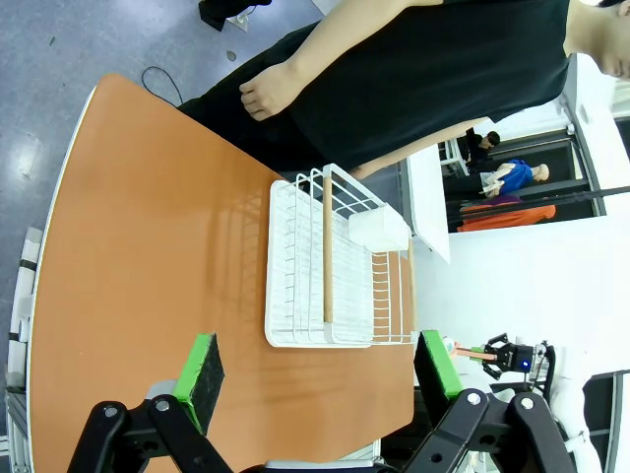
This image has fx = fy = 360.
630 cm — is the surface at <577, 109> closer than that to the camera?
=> Yes
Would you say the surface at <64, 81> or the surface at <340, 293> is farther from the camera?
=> I'd go with the surface at <64, 81>.
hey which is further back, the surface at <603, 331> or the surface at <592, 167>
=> Probably the surface at <592, 167>.
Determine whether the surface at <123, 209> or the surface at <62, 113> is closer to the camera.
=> It's the surface at <123, 209>.
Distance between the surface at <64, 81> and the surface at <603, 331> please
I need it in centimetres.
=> approx 264.4 cm
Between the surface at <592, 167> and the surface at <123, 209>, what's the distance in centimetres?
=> It's about 345.9 cm.
